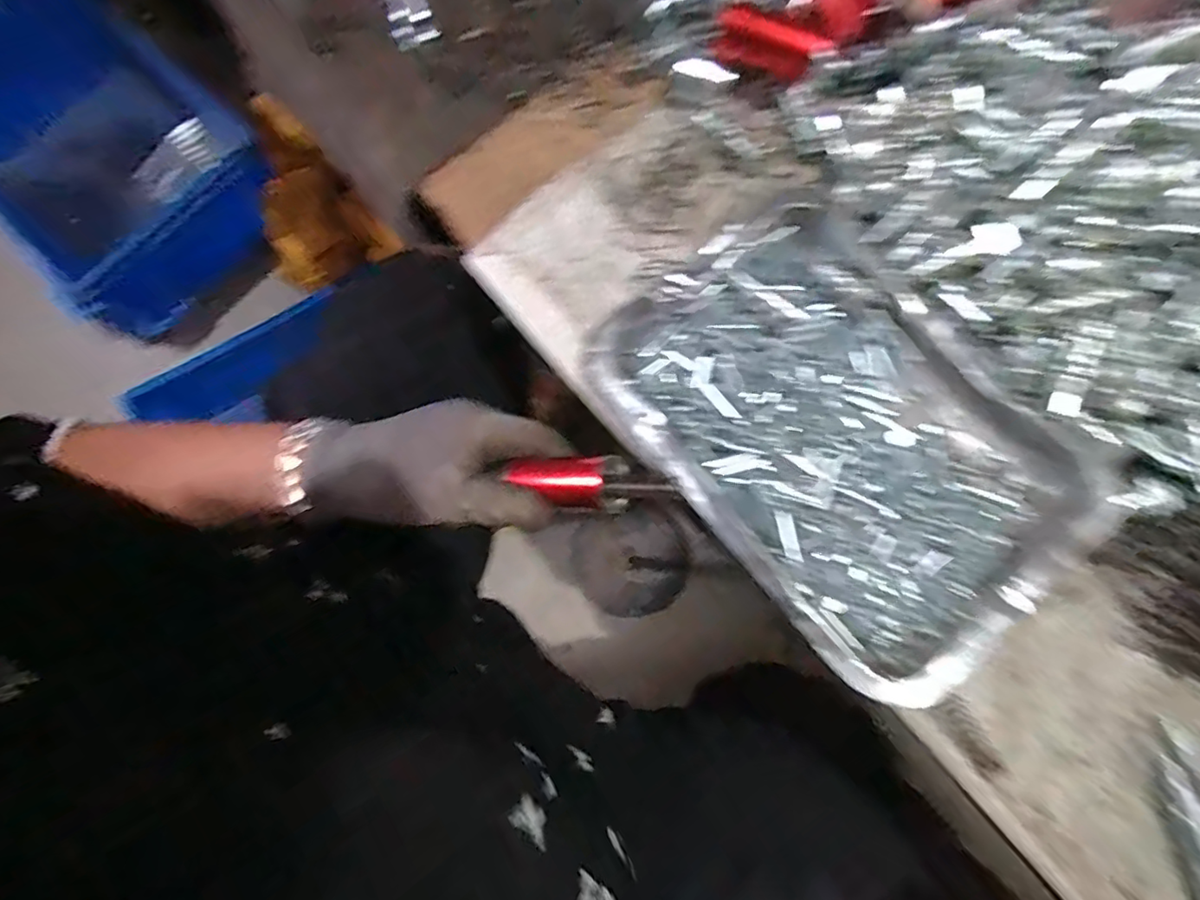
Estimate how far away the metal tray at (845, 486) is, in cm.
31.8
